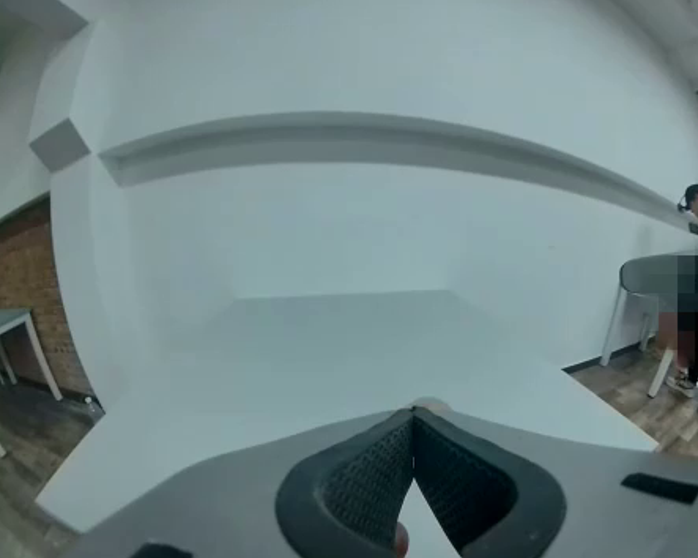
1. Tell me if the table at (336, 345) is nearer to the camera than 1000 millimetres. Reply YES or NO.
YES
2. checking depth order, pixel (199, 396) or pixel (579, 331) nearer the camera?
pixel (199, 396)
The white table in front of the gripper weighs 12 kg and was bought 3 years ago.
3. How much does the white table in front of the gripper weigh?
The white table weighs 12 kg.
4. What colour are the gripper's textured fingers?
Black
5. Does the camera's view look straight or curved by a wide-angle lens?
Curved by a wide-angle lens
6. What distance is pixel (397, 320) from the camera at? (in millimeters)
807
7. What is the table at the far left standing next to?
A brick wall
